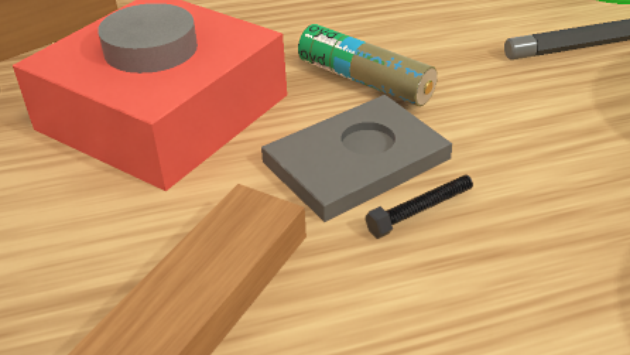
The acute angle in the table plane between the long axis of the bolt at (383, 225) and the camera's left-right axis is 31°.
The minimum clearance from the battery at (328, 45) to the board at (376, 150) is 5 mm.
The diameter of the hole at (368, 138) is 22 mm.
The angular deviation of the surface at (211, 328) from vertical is 1°.
